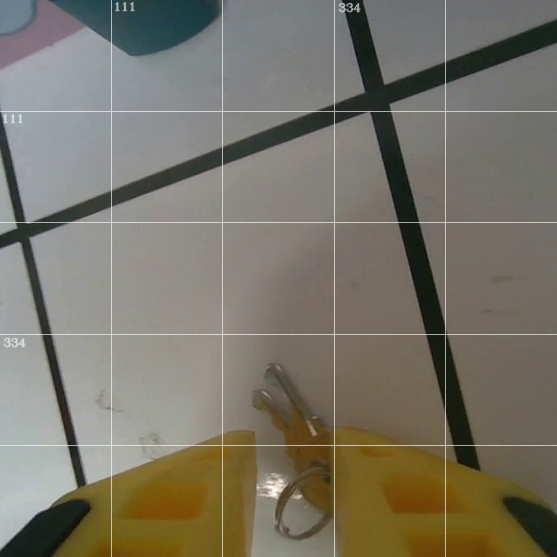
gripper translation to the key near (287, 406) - 0.1cm left, 0.3cm up and 1.1cm forward
